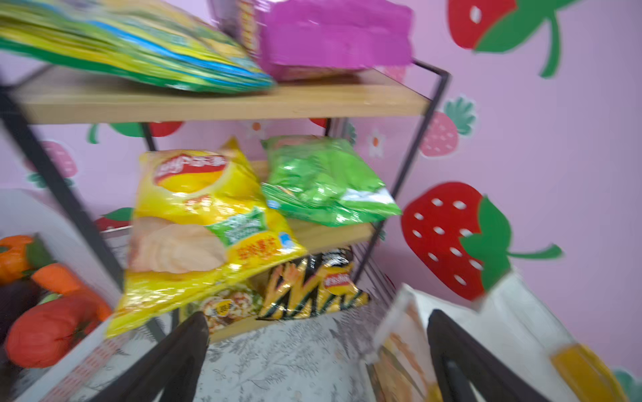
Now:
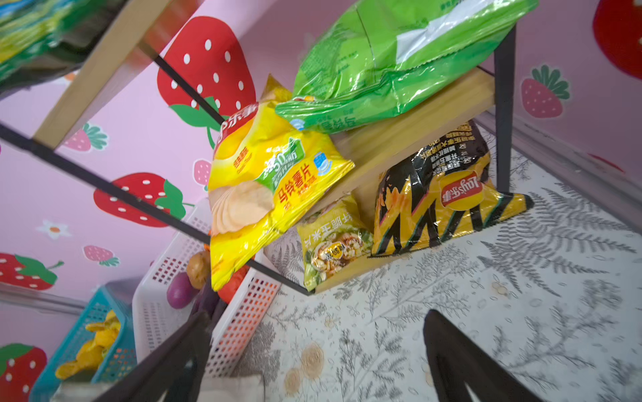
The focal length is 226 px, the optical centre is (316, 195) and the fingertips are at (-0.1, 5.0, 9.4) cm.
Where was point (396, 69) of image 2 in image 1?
[339, 202]
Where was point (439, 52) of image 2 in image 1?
[361, 207]
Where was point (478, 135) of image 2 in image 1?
[350, 247]
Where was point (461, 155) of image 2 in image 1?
[341, 257]
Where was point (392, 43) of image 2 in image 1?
[344, 190]
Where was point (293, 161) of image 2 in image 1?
[256, 228]
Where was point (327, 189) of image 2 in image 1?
[281, 261]
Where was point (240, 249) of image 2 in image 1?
[173, 294]
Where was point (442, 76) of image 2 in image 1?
[358, 219]
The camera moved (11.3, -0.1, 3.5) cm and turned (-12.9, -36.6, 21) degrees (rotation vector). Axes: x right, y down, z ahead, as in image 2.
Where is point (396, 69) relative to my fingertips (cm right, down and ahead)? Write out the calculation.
In image 1: (339, 202)
Lens distortion: small
Corrected for the turn = (339, 202) rotated by (12.9, 36.6, -21) degrees = (512, 97)
Shift in x = 512 - 396 = 116 px
Pixels from centre = 512 - 316 = 196 px
Depth = (focal length × move right - pixels from centre × move ahead) / shift = (226 × 11.3 - 196 × 3.5) / 116 = (2553.8 - 686) / 116 = 1867.8 / 116 = 16.1 cm
Right of the camera ≈ 5.7 cm
Down from the camera ≈ -8.5 cm
From the fingertips = (right, down, depth) - fingertips = (5.7, -8.5, 16.1) - (-0.1, 5.0, 9.4) = (5.8, -13.5, 6.7) cm
Would the fingertips close on that exact spot? no
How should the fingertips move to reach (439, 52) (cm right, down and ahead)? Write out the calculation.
In image 1: (361, 207)
Lens distortion: small
Corrected for the turn = (361, 207) rotated by (12.9, 36.6, -21) degrees = (557, 86)
Shift in x = 557 - 439 = 118 px
Pixels from centre = 557 - 316 = 241 px
Depth = (focal length × move right - pixels from centre × move ahead) / shift = (226 × 11.3 - 241 × 3.5) / 118 = (2553.8 - 843.5) / 118 = 1710.3 / 118 = 14.5 cm
Right of the camera ≈ 7.9 cm
Down from the camera ≈ -8.6 cm
From the fingertips = (right, down, depth) - fingertips = (7.9, -8.6, 14.5) - (-0.1, 5.0, 9.4) = (8.0, -13.6, 5.1) cm
Would the fingertips close on that exact spot? no
